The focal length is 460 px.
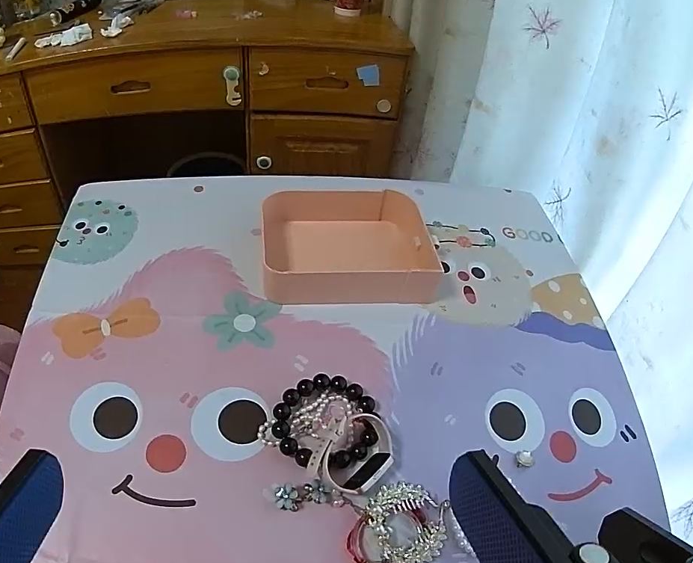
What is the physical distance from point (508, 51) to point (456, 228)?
10.86 inches

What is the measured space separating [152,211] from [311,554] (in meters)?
0.429

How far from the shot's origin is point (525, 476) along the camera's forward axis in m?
0.372

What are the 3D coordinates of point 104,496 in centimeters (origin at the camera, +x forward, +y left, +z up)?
(30.1, 18.8, -17.2)

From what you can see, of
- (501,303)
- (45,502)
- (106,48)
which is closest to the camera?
(45,502)

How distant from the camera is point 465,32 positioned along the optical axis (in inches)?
27.47

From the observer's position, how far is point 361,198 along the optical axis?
53.6cm

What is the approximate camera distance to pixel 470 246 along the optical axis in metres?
0.566

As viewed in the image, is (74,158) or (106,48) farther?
(74,158)

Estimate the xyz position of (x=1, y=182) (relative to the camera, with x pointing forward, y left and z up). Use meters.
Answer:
(0.927, 0.871, 0.285)

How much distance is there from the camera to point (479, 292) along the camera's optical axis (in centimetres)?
51.4

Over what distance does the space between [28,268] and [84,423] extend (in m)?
1.123

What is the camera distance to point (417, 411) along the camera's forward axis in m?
0.402

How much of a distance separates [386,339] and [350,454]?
12.9 cm

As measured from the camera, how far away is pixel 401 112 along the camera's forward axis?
1002 millimetres

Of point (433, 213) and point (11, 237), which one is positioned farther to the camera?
point (11, 237)

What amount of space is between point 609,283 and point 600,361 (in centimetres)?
10.1

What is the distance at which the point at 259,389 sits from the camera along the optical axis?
39.3 cm

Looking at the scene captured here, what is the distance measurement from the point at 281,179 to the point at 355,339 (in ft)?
0.872

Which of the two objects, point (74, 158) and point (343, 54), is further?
point (74, 158)

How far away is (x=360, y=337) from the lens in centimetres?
44.7

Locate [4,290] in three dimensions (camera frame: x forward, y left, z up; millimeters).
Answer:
(1145, 1053, -6)

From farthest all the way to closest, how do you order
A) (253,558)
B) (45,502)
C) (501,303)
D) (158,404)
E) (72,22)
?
(72,22), (501,303), (158,404), (253,558), (45,502)
